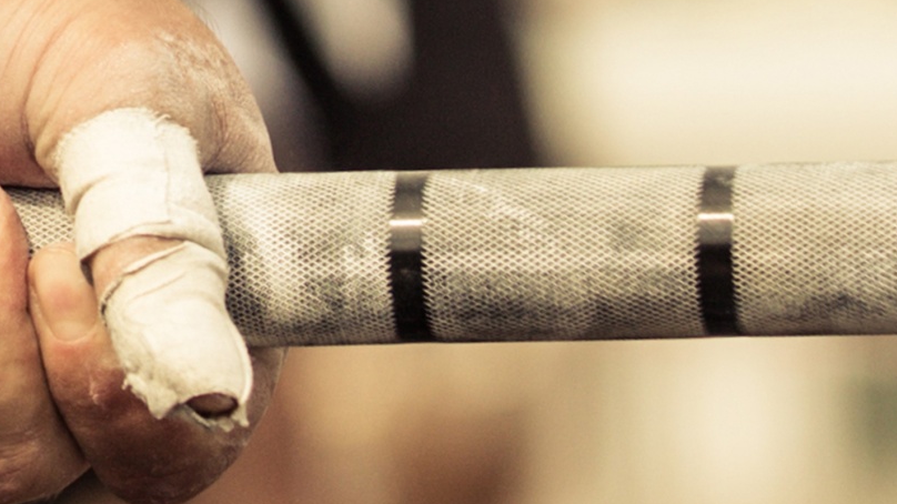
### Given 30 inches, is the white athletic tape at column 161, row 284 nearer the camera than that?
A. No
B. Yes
B

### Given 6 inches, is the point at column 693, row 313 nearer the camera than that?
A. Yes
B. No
B

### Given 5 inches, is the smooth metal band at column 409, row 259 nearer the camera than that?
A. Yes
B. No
B

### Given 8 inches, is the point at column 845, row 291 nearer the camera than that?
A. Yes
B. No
B

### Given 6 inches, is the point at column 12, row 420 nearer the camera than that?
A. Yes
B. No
B

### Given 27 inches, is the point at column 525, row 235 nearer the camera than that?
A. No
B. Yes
B

